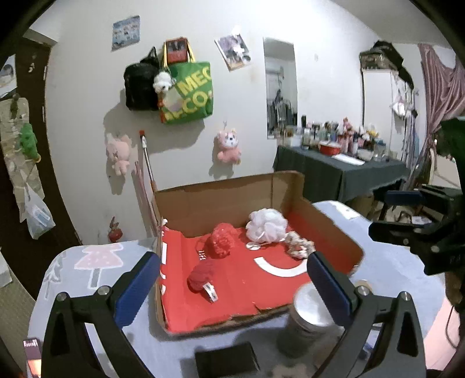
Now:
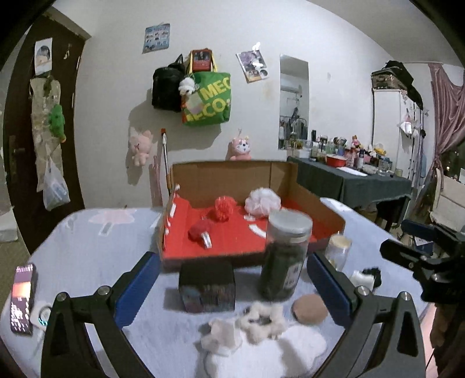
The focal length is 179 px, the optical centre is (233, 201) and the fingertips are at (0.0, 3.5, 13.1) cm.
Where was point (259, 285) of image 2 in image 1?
[279, 342]
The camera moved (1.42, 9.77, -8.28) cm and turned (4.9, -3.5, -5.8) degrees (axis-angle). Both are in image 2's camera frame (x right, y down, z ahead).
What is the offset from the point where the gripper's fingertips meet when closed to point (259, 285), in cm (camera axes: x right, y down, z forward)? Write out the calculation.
Same point in image 1: (279, 342)
Lens distortion: too large to triangulate
Depth by eye ~ 25.0 cm
Right of the camera ~ 4.1 cm
Down from the camera ~ 12.8 cm
From the fingertips = (right, down, depth) - fingertips = (4.1, 12.8, 25.0) - (0.0, 3.5, 13.1) = (4.1, 9.3, 11.9) cm
Between the fingers? no
